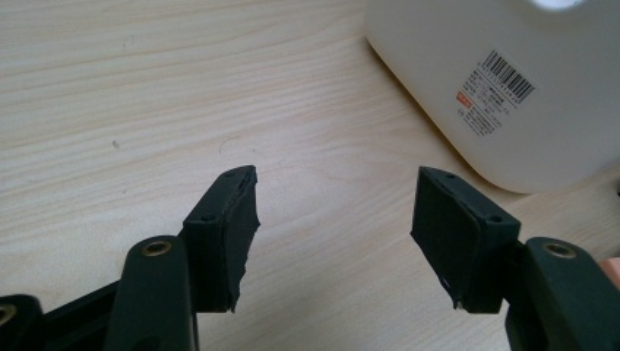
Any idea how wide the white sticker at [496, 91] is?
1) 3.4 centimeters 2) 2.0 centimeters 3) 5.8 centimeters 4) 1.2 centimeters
1
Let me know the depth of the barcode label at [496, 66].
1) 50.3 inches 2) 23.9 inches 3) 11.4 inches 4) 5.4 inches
4
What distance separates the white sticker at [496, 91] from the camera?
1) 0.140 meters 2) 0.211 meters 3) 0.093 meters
1
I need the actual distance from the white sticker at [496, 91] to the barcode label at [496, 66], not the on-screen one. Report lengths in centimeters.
1.1 centimeters
